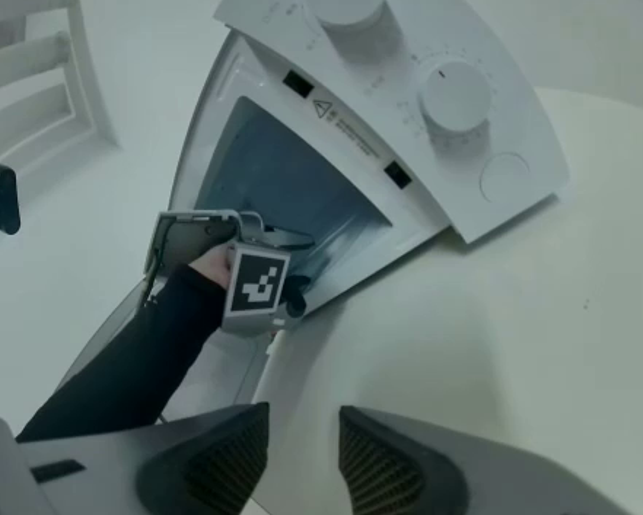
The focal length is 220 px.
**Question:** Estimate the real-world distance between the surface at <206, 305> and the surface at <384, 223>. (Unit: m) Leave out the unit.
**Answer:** 0.183

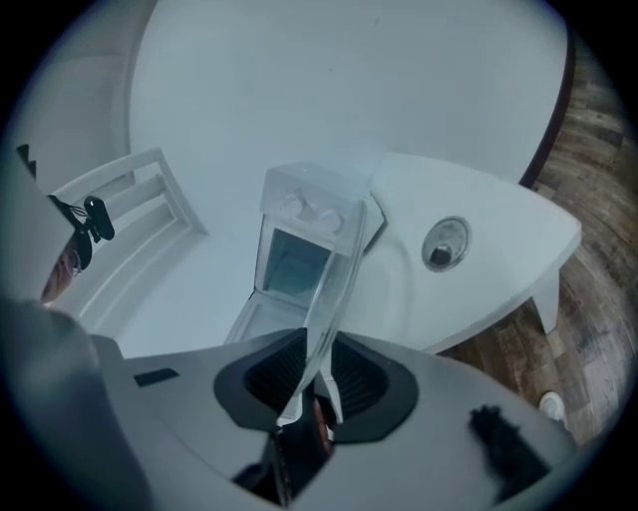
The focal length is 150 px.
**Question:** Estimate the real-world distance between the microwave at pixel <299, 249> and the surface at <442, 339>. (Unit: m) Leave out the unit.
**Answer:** 0.633

